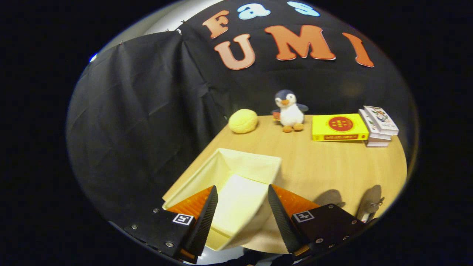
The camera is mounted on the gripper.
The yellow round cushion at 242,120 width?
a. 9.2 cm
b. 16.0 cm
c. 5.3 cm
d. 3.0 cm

b

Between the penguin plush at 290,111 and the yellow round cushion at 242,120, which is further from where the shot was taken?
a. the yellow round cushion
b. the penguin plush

a

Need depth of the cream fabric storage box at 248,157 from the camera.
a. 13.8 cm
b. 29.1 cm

b

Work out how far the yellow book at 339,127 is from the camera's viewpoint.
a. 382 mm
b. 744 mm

a

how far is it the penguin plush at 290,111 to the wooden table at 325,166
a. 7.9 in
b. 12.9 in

b

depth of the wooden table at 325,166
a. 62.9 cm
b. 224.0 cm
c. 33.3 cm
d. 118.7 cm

c

